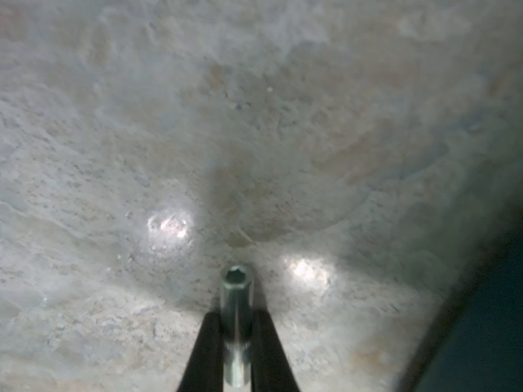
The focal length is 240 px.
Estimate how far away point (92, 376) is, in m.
0.115
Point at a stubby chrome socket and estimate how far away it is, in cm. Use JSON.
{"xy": [237, 274], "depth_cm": 8.5}
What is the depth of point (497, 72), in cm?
6.1
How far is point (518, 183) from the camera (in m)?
0.070
